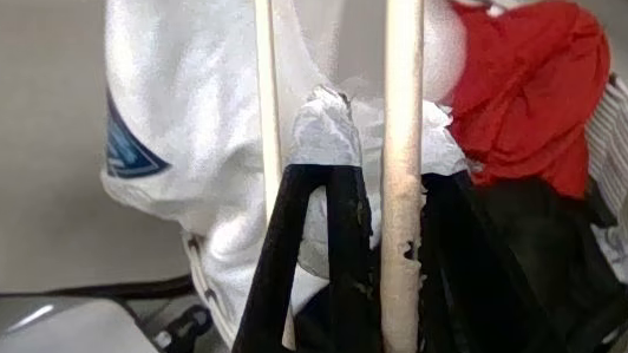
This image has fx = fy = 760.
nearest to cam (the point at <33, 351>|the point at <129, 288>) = point at <33, 351>
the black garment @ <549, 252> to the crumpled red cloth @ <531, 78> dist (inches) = 5
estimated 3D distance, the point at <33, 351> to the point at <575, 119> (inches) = 19
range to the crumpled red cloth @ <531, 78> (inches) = 23
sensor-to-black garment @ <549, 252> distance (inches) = 22
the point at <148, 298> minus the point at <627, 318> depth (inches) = 14
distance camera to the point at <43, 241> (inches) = 39
